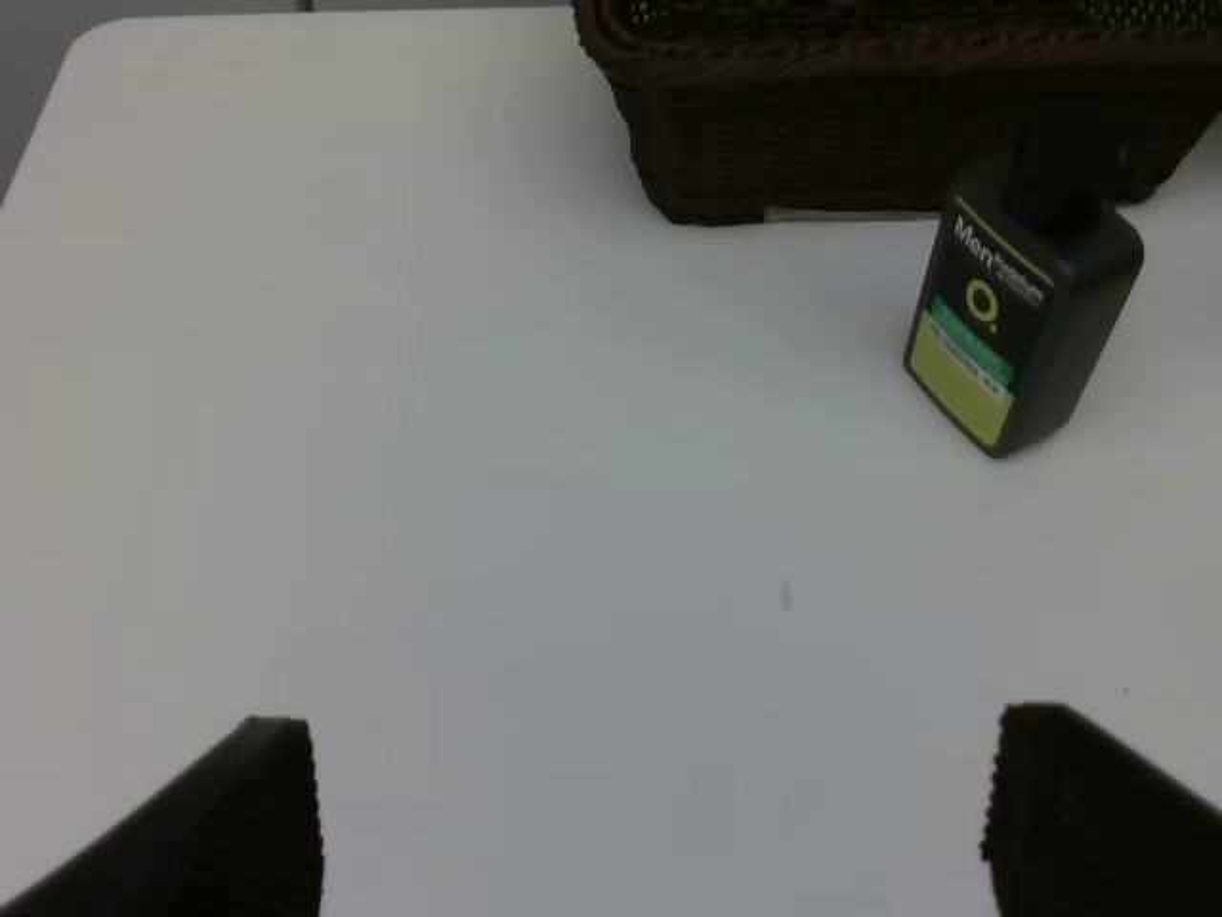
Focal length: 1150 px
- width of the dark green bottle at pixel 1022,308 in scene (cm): 7
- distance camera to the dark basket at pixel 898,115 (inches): 18
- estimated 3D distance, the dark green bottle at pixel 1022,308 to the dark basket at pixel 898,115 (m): 0.12
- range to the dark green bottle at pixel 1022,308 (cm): 38
